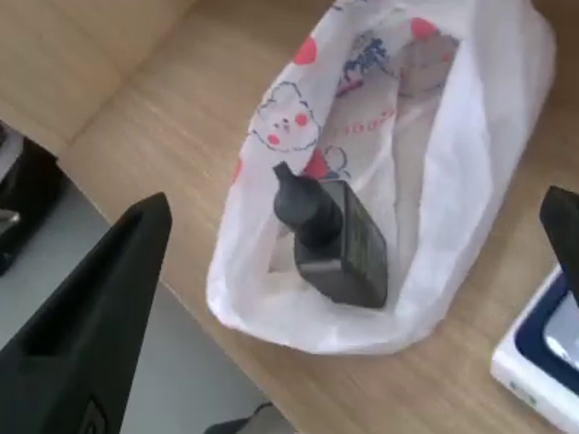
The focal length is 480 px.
Input: What's the extra depth of the surface at [6, 267] beyond the surface at [209, 179]? Roughly is fine. Use a full sentence.
Output: Along the depth axis, the surface at [6, 267] lies beyond the surface at [209, 179] by 1206 millimetres.
Input: between the surface at [293, 15] and the surface at [61, 237] which is further from camera
Use a full sentence.
Output: Comparing how far the surface at [293, 15] and the surface at [61, 237] are from the camera, the farther is the surface at [61, 237].
Input: What depth does the camera see the surface at [498, 369] at? Roughly is fine. Use a full sentence.
Output: In this image, the depth of the surface at [498, 369] is roughly 271 millimetres.
Input: closer one? the surface at [161, 378] / the surface at [571, 353]
Use a full sentence.
Output: Between the surface at [161, 378] and the surface at [571, 353], the one more in the foreground is the surface at [571, 353].
Input: What distance separates the surface at [161, 378] from the surface at [293, 15]? Roughly is fine. Use a full sentence.
Output: distance from the surface at [161, 378] to the surface at [293, 15] is roughly 1042 millimetres
Input: I need the actual distance from the surface at [498, 369] to the surface at [61, 237], not the on-screen one. Roughly is fine. Use a full sentence.
Output: The vector from the surface at [498, 369] to the surface at [61, 237] has a length of 1663 millimetres.
Input: Work out how far the surface at [209, 179] is from the surface at [571, 353]. Roughly is fine. Use a full sentence.
Output: The direct distance between the surface at [209, 179] and the surface at [571, 353] works out to 359 millimetres.
